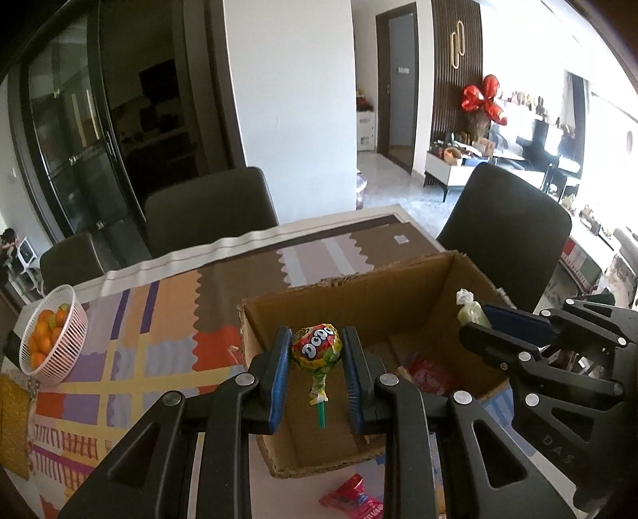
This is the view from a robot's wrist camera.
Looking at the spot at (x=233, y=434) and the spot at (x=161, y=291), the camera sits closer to the spot at (x=233, y=434).
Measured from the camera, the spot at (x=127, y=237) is 130.0 centimetres away.
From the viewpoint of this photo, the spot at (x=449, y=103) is 170.5 centimetres away.
